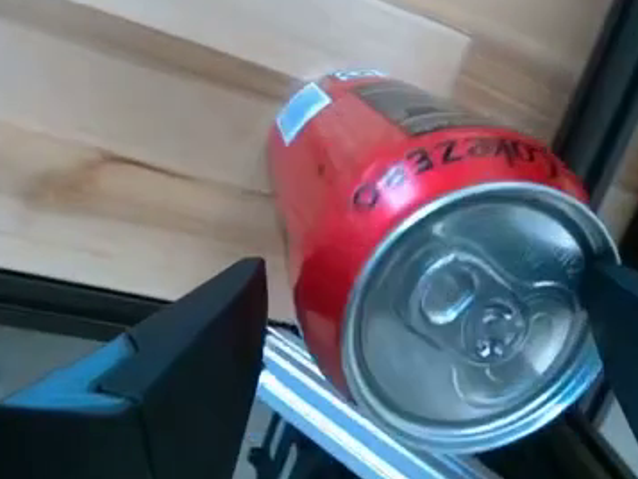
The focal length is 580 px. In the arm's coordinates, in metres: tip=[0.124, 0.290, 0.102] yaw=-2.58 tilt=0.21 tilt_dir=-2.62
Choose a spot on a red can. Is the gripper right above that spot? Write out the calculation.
Red can: at (429, 281)
Going straight down, the gripper lands at: (442, 283)
Gap right in the image ≈ -0.006 m
Gap up in the image ≈ 0.006 m
Image right, in the arm's axes = (cos(yaw), sin(yaw)) = (cos(-2.58), sin(-2.58)) = (-0.846, -0.533)
Image up, in the arm's axes = (-sin(yaw), cos(yaw)) = (0.533, -0.846)
Move = gap right × image right + gap up × image up = -0.006 × (-0.846, -0.533) + 0.006 × (0.533, -0.846) = (0.008, -0.002) m
Target = tip + move = (0.124, 0.290) + (0.008, -0.002) = (0.132, 0.288) m
Distance to move = √(0.008² + (-0.002)²) = 0.008 m
Lined up (within 0.02 m)? 0.008 < 0.02, so yes
